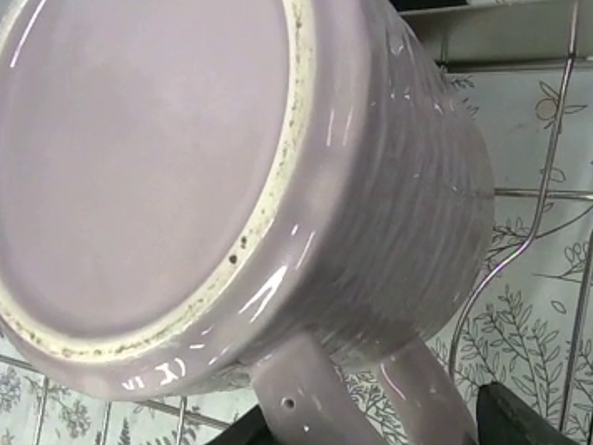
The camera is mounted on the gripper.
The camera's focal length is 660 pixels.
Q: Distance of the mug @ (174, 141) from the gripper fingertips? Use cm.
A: 7.1
